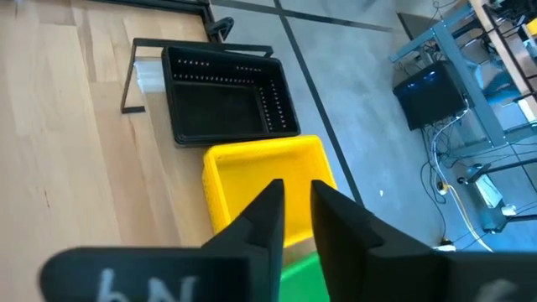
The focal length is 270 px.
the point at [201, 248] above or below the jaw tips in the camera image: below
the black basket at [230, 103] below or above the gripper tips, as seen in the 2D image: above
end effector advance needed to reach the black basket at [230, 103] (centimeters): 28.1
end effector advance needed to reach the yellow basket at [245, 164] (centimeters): 20.1
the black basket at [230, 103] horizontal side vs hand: left
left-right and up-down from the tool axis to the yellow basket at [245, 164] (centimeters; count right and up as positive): -4.0, -7.6
